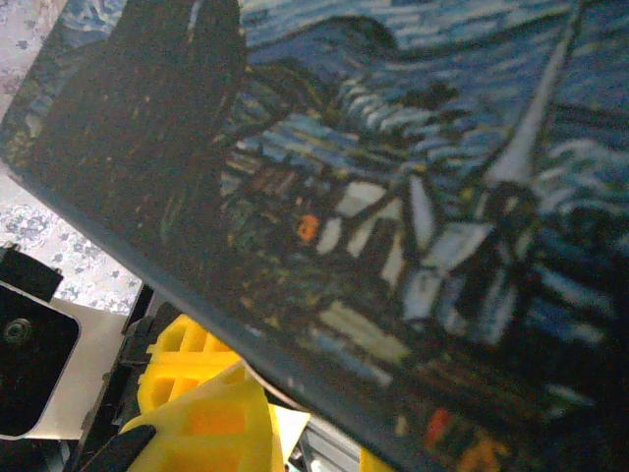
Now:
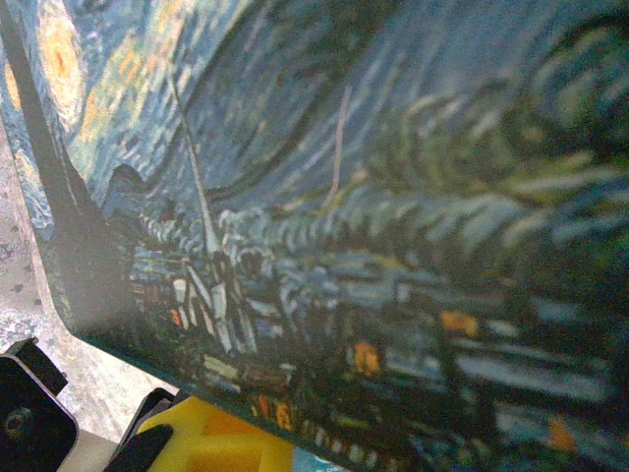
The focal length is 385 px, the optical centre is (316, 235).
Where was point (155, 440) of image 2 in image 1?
on the gripper
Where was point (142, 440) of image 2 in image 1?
on the gripper
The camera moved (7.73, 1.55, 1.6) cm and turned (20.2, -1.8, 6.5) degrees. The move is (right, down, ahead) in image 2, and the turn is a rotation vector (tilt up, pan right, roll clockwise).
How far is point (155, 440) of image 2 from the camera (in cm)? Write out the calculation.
In image 1: it moves with the camera, so can't triangulate
Depth ≈ 6.0 cm
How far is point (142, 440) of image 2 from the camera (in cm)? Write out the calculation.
In image 1: it moves with the camera, so can't triangulate
Depth ≈ 6.0 cm
